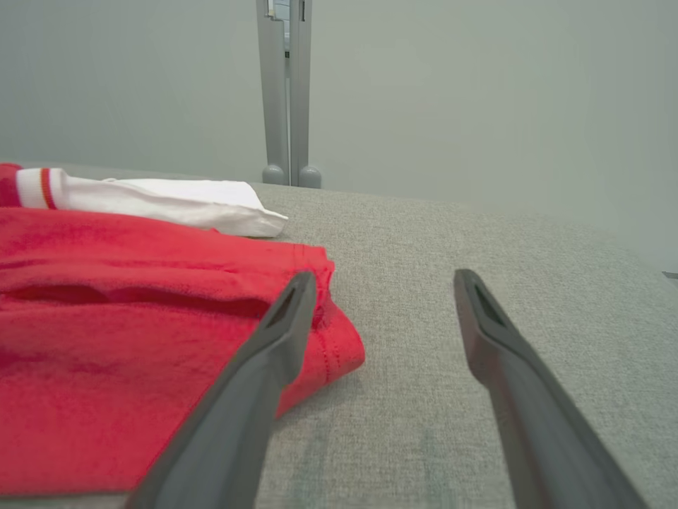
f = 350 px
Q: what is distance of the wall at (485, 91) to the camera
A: The wall at (485, 91) sits about 21.8 in away.
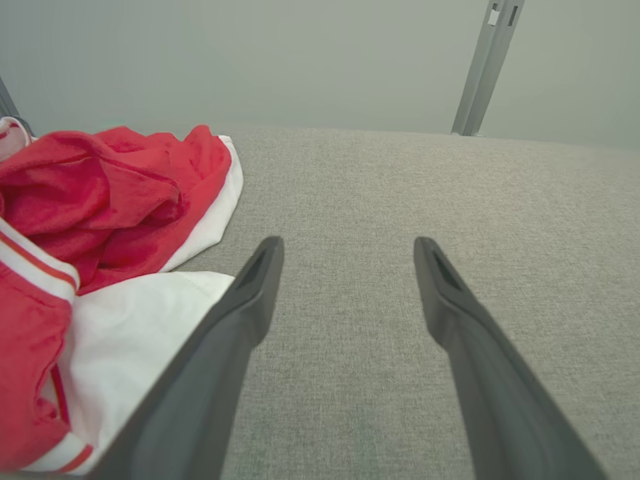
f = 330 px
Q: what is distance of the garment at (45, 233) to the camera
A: The garment at (45, 233) sits about 7.4 in away.
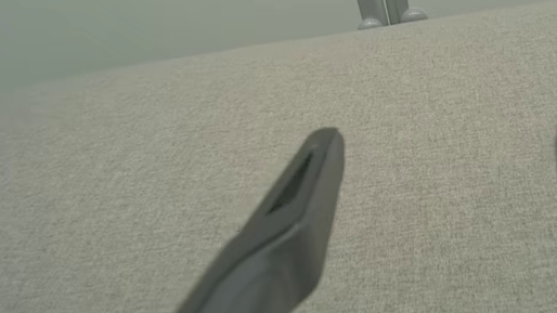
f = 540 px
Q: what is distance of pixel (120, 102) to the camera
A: Pixel (120, 102) sits about 18.0 in away.
